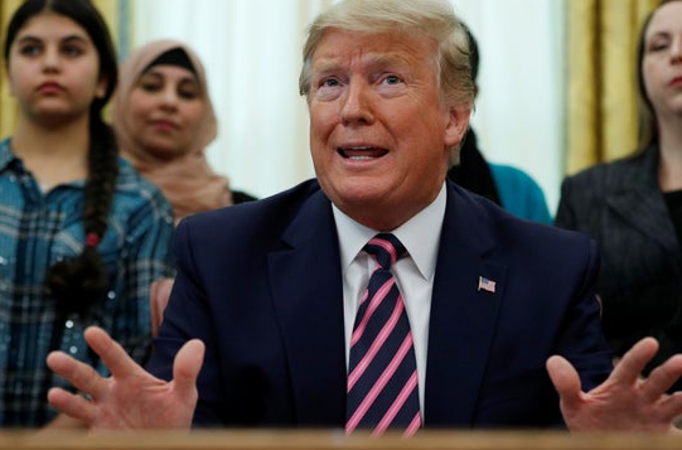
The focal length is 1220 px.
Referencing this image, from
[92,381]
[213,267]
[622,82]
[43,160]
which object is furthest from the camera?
[622,82]

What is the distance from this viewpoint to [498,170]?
3300 millimetres

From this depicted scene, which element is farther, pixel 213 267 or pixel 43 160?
pixel 43 160

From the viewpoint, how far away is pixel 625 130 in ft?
13.7

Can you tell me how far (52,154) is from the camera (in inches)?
120

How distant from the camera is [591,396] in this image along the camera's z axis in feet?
5.10

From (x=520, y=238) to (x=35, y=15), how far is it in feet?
5.39

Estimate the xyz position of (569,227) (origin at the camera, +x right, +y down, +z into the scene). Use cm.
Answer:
(58, 1, 308)

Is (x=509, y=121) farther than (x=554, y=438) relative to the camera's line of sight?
Yes

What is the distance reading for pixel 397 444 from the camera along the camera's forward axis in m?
0.74

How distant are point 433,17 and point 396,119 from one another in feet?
0.61

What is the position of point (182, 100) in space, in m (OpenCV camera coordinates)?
(-0.45, -0.35, 3.49)

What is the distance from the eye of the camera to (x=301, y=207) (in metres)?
2.09

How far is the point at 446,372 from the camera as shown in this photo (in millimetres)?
1810

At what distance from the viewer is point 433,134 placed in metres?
2.06

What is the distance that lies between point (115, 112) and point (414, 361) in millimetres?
1954

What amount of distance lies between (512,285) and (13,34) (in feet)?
5.79

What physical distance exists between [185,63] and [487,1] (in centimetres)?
134

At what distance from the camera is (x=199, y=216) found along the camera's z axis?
6.62 feet

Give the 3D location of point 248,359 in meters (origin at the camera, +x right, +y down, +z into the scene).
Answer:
(-0.14, 0.20, 1.83)

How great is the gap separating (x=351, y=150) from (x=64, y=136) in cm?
127

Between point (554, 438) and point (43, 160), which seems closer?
point (554, 438)

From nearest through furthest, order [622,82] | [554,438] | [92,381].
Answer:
1. [554,438]
2. [92,381]
3. [622,82]
